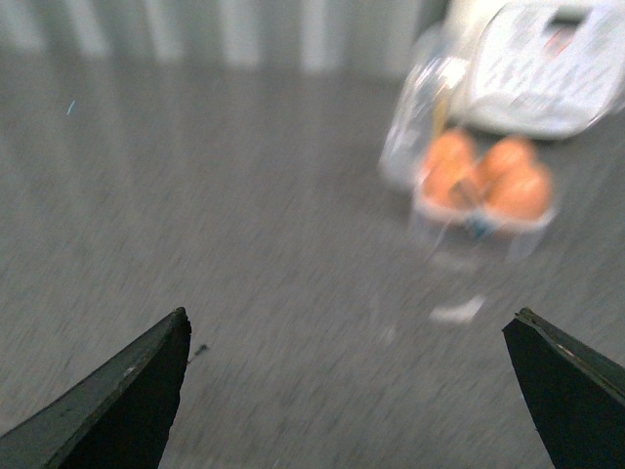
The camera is 18.5 centimetres above the table.
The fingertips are 10.7 centimetres off the table.
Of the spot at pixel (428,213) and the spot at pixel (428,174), the spot at pixel (428,174) is higher.
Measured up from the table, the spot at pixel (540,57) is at 10.0 centimetres.
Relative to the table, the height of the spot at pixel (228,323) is 0.0 centimetres.
